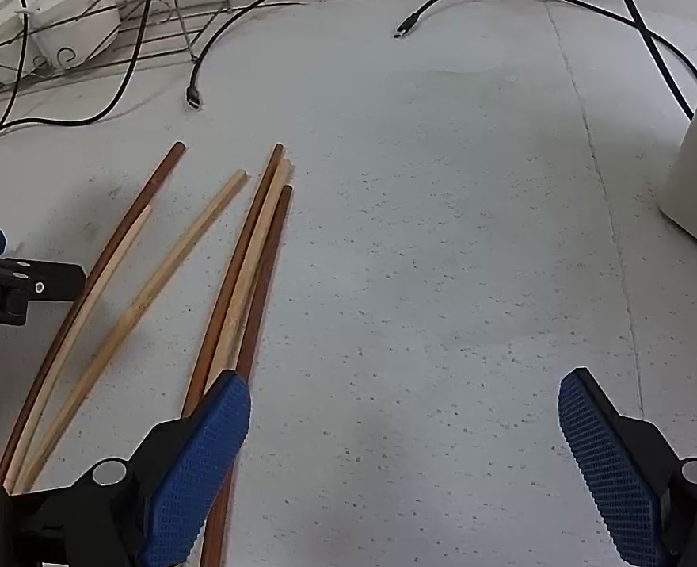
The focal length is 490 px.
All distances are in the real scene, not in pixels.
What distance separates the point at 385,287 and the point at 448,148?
96mm

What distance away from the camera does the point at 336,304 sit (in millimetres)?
215

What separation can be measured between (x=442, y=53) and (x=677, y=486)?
12.60 inches

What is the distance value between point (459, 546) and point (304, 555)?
0.056m

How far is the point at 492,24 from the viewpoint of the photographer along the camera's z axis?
332mm

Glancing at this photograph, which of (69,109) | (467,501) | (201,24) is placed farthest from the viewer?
(201,24)

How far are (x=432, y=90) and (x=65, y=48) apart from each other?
337 mm

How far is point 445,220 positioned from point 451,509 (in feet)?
0.440

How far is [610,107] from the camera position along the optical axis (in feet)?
0.857

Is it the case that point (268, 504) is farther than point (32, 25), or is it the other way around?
point (32, 25)

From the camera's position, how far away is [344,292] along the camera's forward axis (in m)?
0.218

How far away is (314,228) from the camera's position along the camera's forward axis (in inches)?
9.48

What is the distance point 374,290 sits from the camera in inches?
8.50

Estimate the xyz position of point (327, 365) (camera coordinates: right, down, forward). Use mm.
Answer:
(-9, 34, 199)

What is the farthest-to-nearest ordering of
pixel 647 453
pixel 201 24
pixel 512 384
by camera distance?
pixel 201 24 → pixel 512 384 → pixel 647 453

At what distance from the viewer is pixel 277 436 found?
7.29 inches

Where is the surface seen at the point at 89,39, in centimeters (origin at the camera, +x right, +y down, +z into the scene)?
(-24.6, -21.7, 36.2)

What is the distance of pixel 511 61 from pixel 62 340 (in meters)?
0.331

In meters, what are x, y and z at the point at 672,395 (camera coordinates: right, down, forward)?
(0.131, 0.049, 0.164)

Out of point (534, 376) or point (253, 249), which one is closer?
point (534, 376)

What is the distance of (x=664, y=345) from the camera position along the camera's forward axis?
0.579 ft

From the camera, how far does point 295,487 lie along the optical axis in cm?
17.3

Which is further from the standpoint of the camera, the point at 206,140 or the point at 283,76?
the point at 283,76
